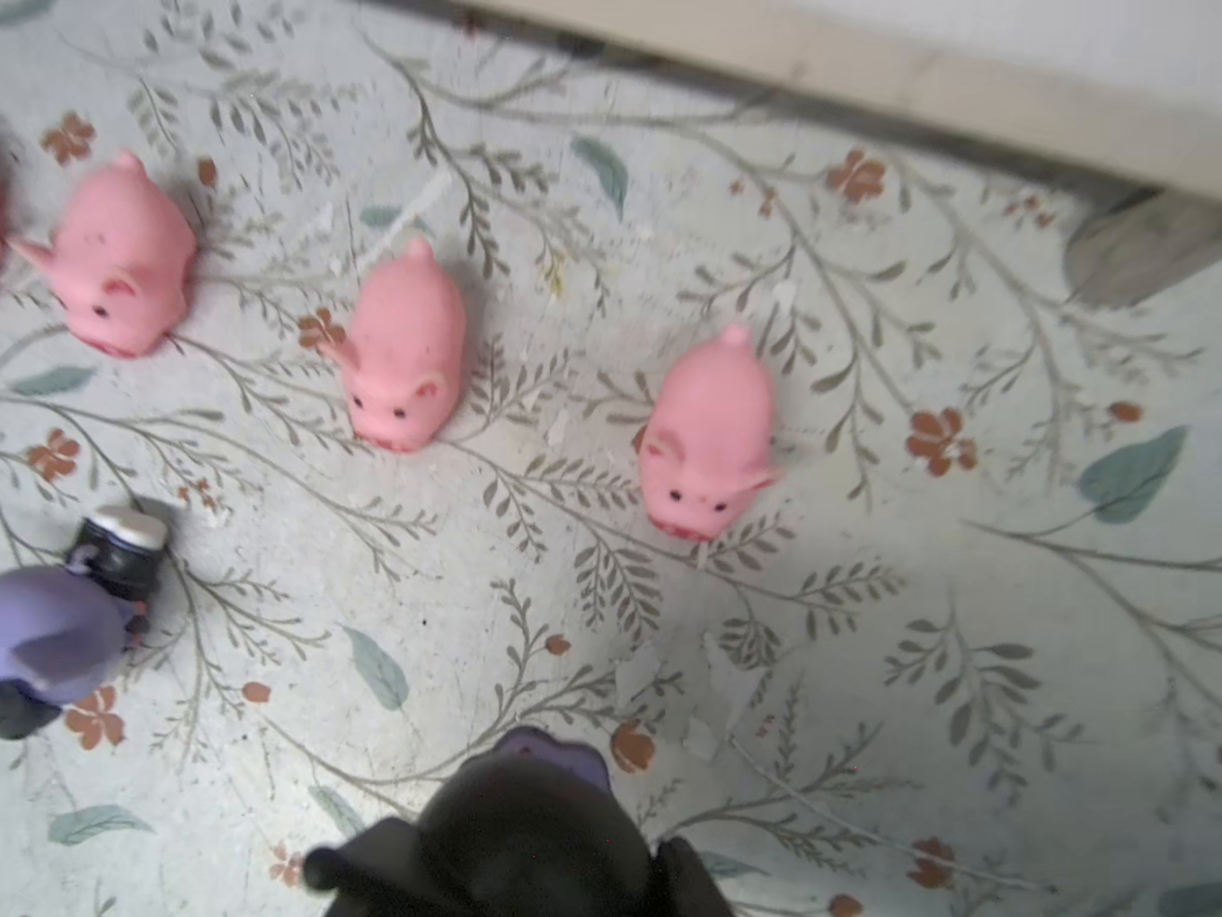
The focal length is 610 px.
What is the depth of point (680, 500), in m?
0.15
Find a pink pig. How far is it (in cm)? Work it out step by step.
Location: (124, 249)
Endpoints: (64, 308), (181, 214)
Apparent size = √((181 − 64)² + (308 − 214)²) = 150 px
True size ≈ 3.9 cm
Distance = focal length × true size / apparent size = 610 × 3.9 / 150 = 15.9 cm
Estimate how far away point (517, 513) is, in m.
0.17
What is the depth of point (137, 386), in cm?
18.4
